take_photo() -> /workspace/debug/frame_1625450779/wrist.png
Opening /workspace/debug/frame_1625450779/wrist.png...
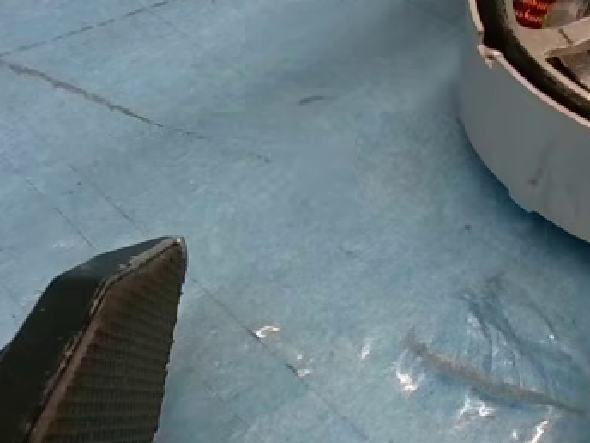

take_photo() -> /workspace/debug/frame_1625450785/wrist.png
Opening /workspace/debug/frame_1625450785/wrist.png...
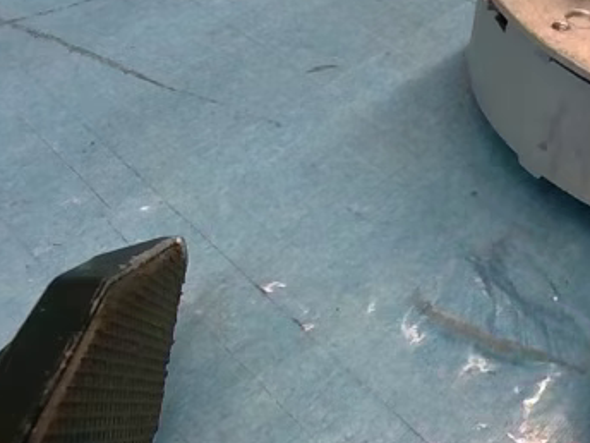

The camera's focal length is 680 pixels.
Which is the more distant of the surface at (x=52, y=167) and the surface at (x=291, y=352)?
the surface at (x=52, y=167)
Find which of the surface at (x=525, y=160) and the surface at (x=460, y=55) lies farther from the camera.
the surface at (x=460, y=55)
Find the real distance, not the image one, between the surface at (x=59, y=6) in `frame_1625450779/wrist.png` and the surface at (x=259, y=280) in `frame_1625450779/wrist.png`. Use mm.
109 mm
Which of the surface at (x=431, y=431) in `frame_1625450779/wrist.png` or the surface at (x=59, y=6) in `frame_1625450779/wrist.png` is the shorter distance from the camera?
the surface at (x=431, y=431) in `frame_1625450779/wrist.png`
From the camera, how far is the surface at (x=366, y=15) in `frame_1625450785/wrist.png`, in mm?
175 mm
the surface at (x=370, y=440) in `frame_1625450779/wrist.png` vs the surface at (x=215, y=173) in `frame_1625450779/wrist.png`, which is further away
the surface at (x=215, y=173) in `frame_1625450779/wrist.png`
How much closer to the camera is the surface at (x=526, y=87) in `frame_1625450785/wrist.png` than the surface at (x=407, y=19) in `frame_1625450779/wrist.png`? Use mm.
65 mm
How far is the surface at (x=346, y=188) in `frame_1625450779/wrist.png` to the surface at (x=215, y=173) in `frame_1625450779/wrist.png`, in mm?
28 mm
